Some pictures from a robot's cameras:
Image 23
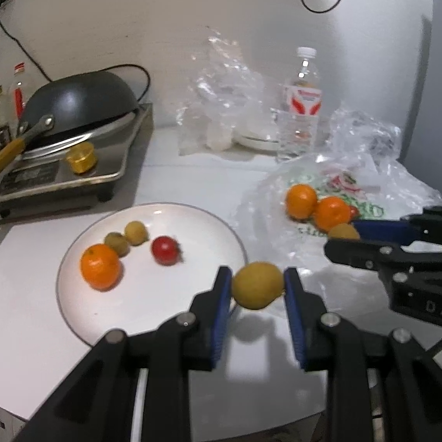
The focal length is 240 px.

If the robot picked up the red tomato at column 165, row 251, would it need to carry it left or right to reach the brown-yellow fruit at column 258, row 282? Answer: Right
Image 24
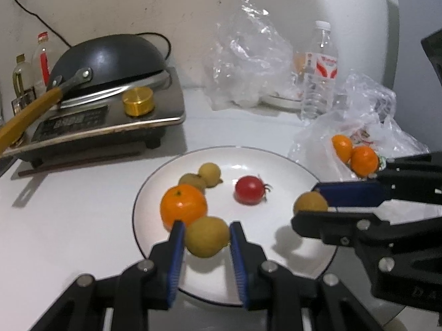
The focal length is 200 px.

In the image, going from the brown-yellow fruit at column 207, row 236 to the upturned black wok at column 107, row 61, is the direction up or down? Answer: Up
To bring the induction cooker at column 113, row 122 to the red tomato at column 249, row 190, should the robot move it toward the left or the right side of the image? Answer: Right
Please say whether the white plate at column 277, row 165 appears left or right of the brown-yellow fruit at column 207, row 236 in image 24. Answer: Right
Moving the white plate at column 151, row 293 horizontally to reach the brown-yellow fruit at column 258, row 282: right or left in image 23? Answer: Right
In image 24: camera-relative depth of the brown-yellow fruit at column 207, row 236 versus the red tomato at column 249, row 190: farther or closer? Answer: Closer
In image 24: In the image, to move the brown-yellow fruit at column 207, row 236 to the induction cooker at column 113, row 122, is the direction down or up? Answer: Up
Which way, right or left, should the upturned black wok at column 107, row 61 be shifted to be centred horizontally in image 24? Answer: Right
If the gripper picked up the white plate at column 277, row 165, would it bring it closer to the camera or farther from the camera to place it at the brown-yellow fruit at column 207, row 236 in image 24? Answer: Closer
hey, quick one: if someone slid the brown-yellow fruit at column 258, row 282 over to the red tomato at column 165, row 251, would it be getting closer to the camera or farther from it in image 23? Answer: Farther
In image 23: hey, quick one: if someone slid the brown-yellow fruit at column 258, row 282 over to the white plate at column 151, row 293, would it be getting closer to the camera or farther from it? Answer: Farther
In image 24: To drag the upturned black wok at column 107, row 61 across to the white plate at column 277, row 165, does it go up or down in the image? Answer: Down
